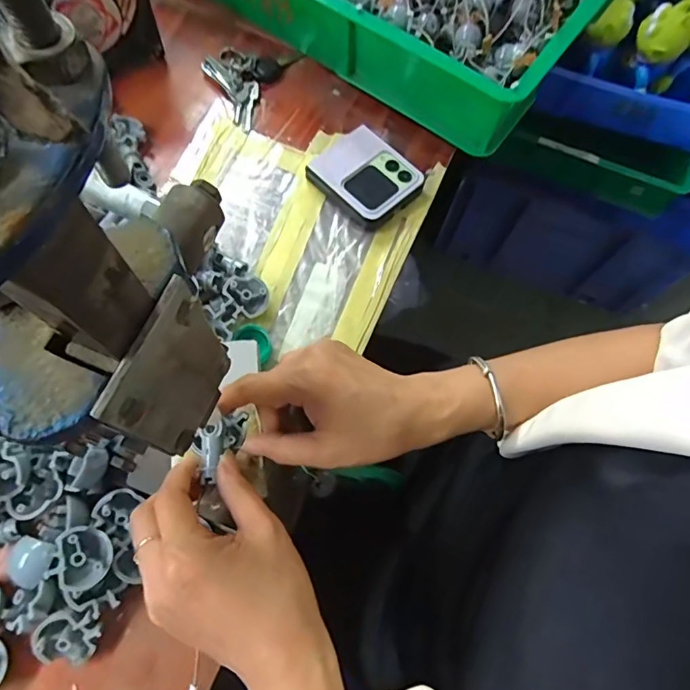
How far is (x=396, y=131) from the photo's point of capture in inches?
19.73

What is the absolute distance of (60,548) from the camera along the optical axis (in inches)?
12.00

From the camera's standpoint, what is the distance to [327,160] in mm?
448

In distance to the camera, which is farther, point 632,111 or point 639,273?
point 639,273

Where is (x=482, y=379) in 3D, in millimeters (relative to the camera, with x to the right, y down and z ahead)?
(91, 23, 317)

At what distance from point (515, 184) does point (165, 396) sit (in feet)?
3.00

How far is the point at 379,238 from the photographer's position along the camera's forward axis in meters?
0.44

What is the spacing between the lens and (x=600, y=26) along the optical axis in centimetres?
74.0

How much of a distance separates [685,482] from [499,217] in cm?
92.8

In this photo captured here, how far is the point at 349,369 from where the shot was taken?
0.945 ft

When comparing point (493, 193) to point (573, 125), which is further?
point (493, 193)

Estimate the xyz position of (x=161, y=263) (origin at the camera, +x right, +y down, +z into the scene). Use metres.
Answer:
(-0.061, -0.027, 0.160)

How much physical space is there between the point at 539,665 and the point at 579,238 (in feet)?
3.30

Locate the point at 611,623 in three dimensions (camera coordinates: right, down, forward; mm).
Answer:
(114, 119, 205)

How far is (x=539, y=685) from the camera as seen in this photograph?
212 mm

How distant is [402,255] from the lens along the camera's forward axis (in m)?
0.44

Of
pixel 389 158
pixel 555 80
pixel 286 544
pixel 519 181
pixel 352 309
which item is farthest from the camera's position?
pixel 519 181

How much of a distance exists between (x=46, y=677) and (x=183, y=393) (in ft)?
0.85

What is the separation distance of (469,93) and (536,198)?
0.60m

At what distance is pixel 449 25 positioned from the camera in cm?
46.8

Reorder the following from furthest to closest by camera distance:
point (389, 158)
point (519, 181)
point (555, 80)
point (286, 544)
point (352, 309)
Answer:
point (519, 181) > point (555, 80) > point (389, 158) > point (352, 309) > point (286, 544)

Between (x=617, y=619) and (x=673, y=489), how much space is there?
6.2 centimetres

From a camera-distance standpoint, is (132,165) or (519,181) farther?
(519,181)
